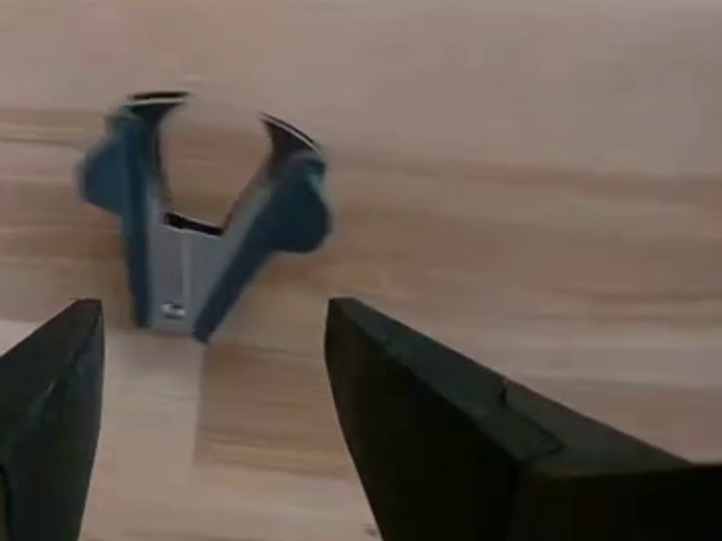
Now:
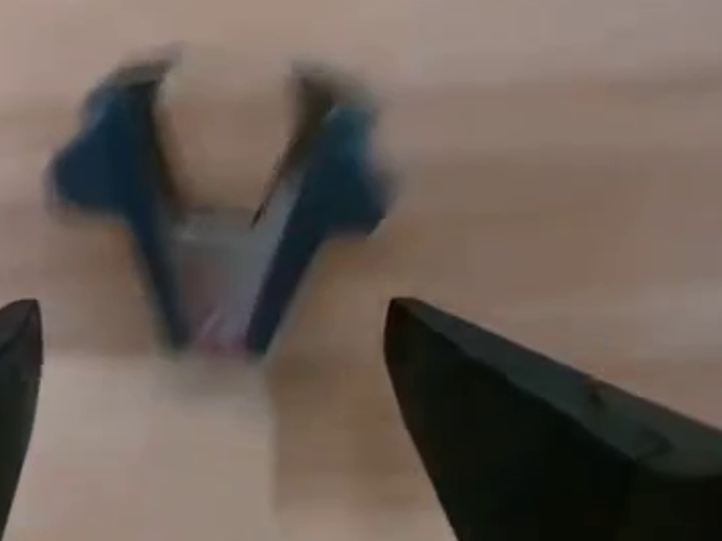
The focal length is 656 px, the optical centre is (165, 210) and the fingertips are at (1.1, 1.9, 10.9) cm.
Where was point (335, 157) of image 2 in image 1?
[292, 186]
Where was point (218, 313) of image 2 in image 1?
[177, 300]
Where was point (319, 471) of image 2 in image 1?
[231, 438]
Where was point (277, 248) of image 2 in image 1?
[234, 255]
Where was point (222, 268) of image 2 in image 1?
[187, 264]
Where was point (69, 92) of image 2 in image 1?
[89, 103]
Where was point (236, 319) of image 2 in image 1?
[190, 307]
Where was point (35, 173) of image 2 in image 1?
[46, 165]
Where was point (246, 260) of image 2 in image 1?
[207, 261]
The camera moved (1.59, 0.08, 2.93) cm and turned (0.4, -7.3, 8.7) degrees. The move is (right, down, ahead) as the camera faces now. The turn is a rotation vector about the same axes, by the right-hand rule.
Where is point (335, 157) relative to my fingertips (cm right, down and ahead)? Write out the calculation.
Match in image 1: (292, 186)
Lens distortion: small
With the camera's turn undone = (292, 186) rotated by (-0.4, 7.3, -8.7) degrees = (376, 164)
Shift in x = 376 − 335 = 41 px
Pixels from centre = 376 − 165 = 211 px
Depth = (focal length × move right − pixels from centre × move ahead) ÷ shift = (656 × 1.59 − 211 × 2.93) ÷ 41 = (1043.04 − 618.23) ÷ 41 = 424.81 ÷ 41 = 10.4 cm
Right of the camera = (x − centre x) × depth ÷ focal length = (335 − 165) × 10.4 ÷ 656 = 2.7 cm
Down from the camera = (y − centre y) × depth ÷ focal length = (157 − 210) × 10.4 ÷ 656 = -0.8 cm
From the fingertips = (right, down, depth) − fingertips = (2.7, -0.8, 10.4) − (1.1, 1.9, 10.9) = (1.6, -2.7, -0.5) cm
Between the fingers? no
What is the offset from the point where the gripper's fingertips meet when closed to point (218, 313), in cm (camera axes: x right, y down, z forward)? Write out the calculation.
Match in image 1: (177, 300)
Lens distortion: small
With the camera's turn undone = (177, 300) rotated by (-0.4, 7.3, -8.7) degrees = (275, 296)
Shift in x = 275 − 218 = 57 px
Pixels from centre = 275 − 165 = 110 px
Depth = (focal length × move right − pixels from centre × move ahead) ÷ shift = (656 × 1.59 − 110 × 2.93) ÷ 57 = (1043.04 − 322.3) ÷ 57 = 720.74 ÷ 57 = 12.6 cm
Right of the camera = (x − centre x) × depth ÷ focal length = (218 − 165) × 12.6 ÷ 656 = 1.0 cm
Down from the camera = (y − centre y) × depth ÷ focal length = (313 − 210) × 12.6 ÷ 656 = 2.0 cm
From the fingertips = (right, down, depth) − fingertips = (1.0, 2.0, 12.6) − (1.1, 1.9, 10.9) = (-0.1, 0.1, 1.7) cm
Between the fingers? no
